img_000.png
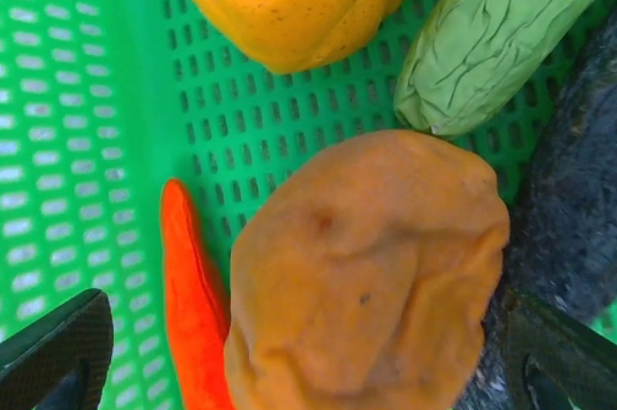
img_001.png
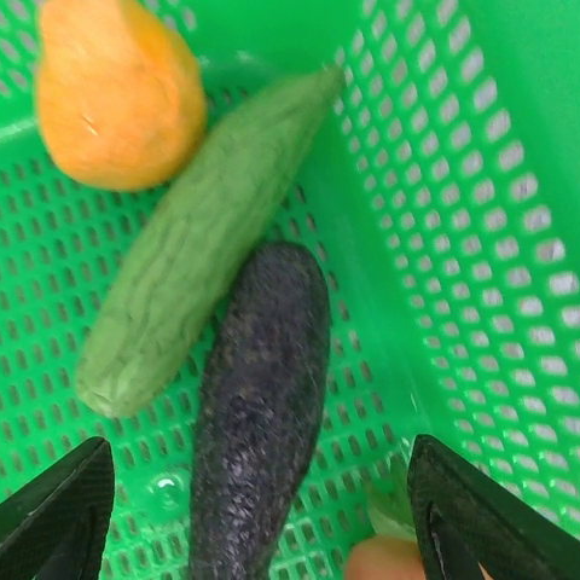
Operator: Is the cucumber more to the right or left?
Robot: Left.
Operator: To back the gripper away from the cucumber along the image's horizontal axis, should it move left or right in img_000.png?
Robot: Left.
